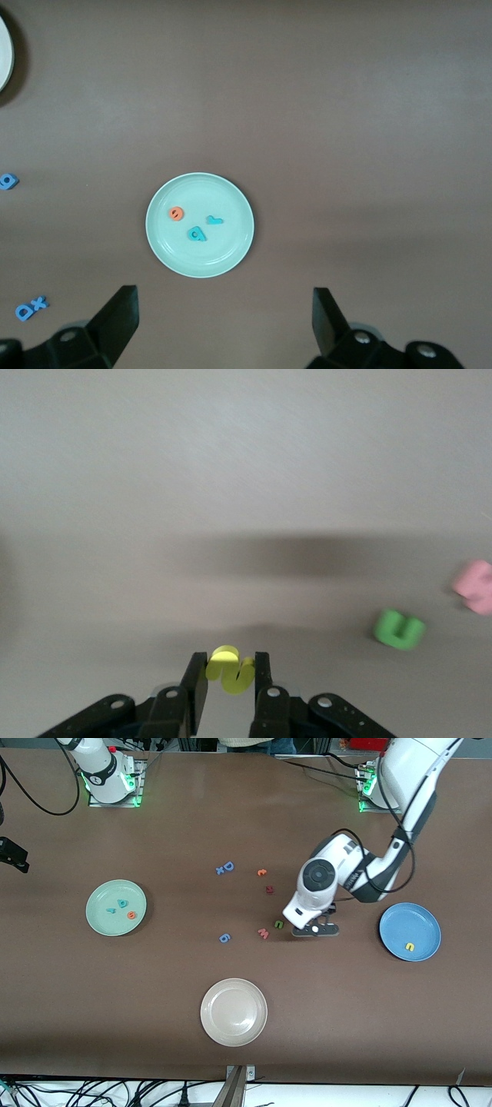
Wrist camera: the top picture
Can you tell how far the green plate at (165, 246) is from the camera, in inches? 22.2
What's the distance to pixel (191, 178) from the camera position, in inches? 21.4
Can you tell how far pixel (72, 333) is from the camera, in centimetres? 10.8
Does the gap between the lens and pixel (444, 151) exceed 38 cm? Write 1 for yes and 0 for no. 1
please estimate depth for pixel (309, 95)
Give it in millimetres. 543
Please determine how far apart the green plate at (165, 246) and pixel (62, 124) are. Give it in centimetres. 29.6
